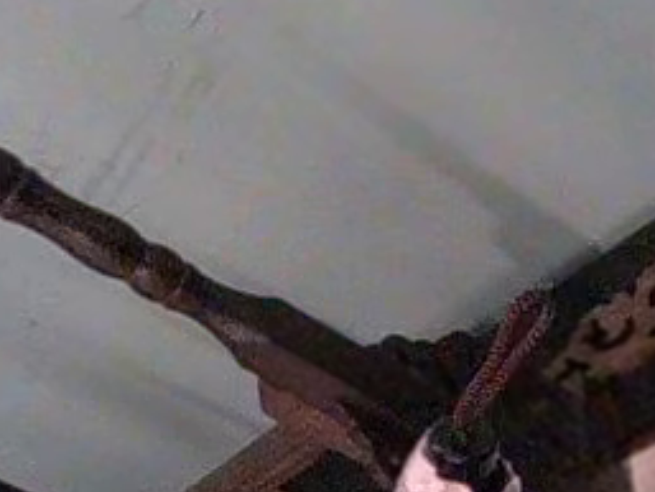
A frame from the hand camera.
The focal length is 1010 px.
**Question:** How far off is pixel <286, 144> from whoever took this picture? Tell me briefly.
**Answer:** From where the picture was taken, pixel <286, 144> is about 363 millimetres away.

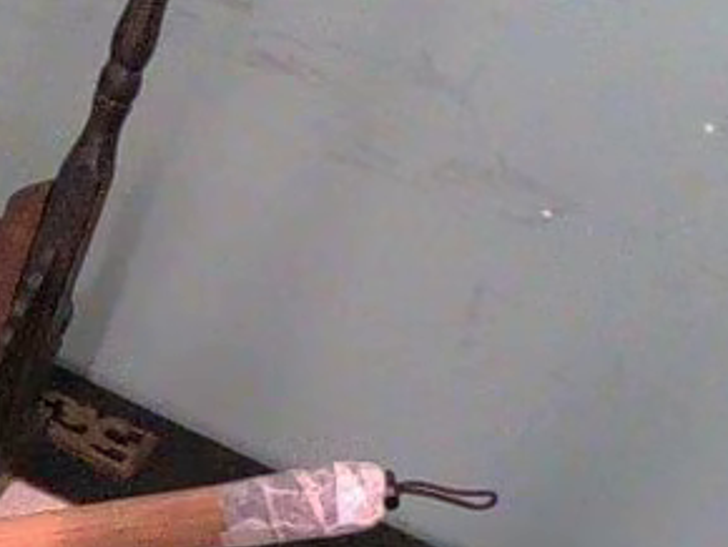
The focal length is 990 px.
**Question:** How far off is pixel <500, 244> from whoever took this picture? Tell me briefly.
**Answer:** From where the picture was taken, pixel <500, 244> is about 410 millimetres away.

